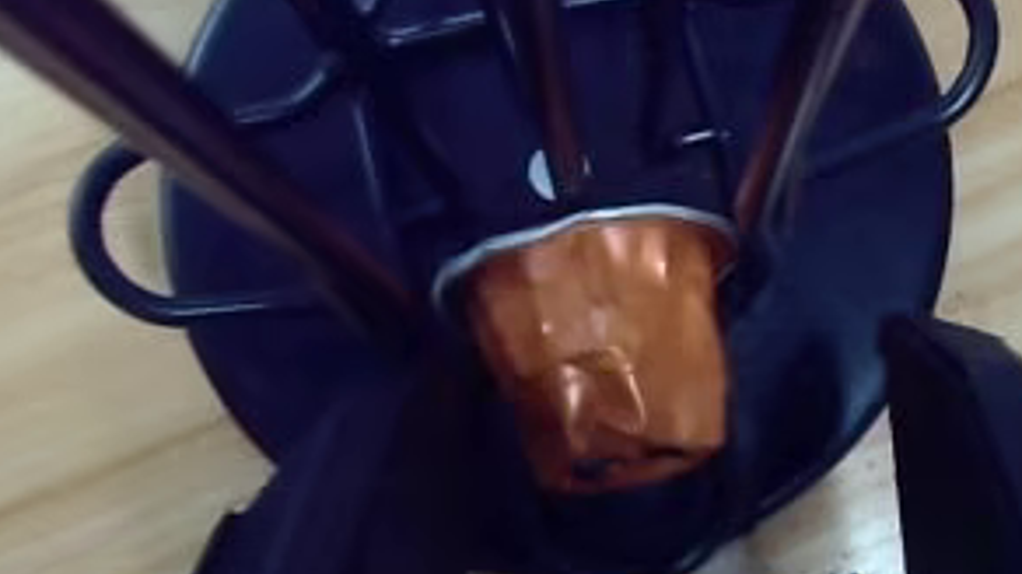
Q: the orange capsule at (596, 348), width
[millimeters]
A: 26 millimeters
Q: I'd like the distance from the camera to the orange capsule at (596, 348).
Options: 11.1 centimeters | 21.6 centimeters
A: 11.1 centimeters
